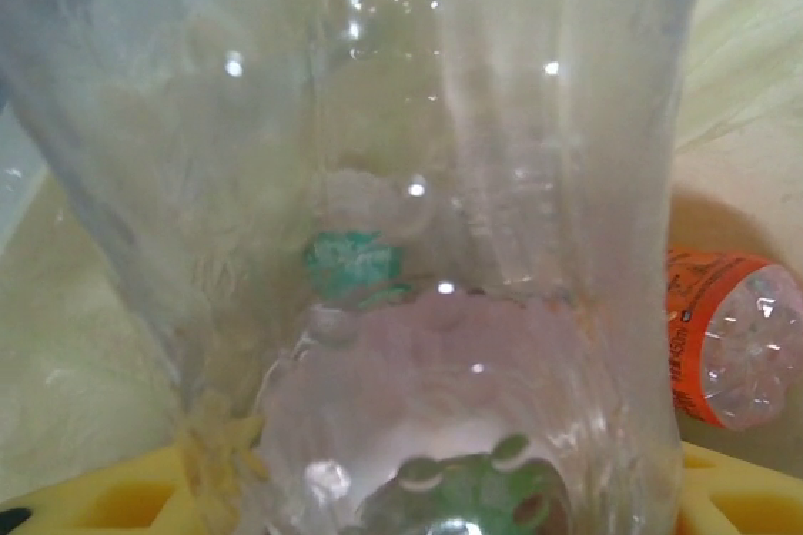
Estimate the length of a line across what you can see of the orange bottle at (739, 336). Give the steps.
Physical size: about 6.3 cm
Edges: (739, 254), (739, 430)
Size in the image = 430 - 254 = 176 px
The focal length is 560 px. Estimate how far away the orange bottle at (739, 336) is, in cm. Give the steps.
Depth = focal length * physical size / size in the image = 560 * 6.3 / 176 = 20.0 cm
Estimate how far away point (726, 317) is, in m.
0.197
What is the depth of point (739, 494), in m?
0.070
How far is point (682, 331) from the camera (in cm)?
20.1
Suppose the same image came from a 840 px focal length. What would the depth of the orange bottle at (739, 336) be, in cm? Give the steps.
Depth = focal length * physical size / size in the image = 840 * 6.3 / 176 = 30.1 cm
